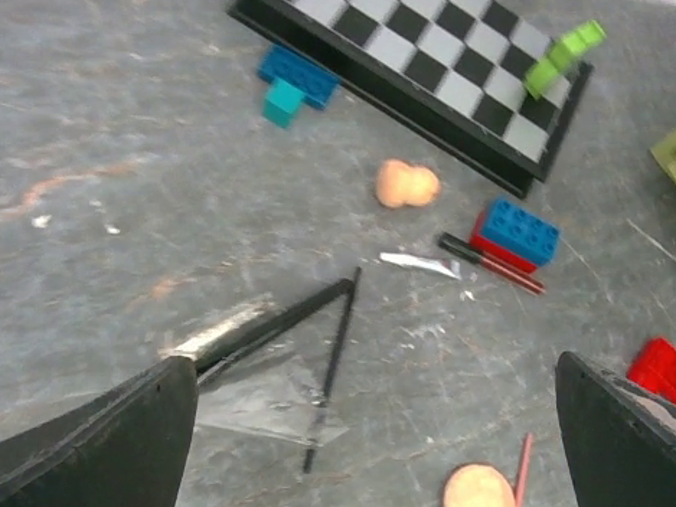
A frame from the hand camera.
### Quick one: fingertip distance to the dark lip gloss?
39.0 cm

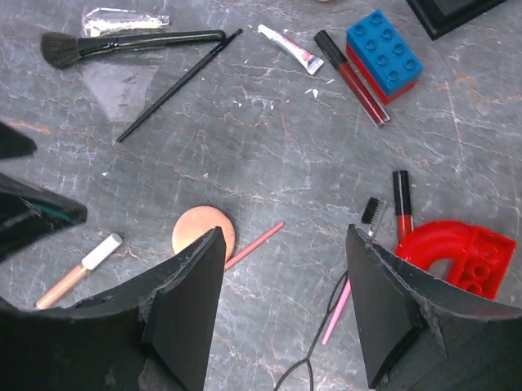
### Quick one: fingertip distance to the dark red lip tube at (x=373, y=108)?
19.9 cm

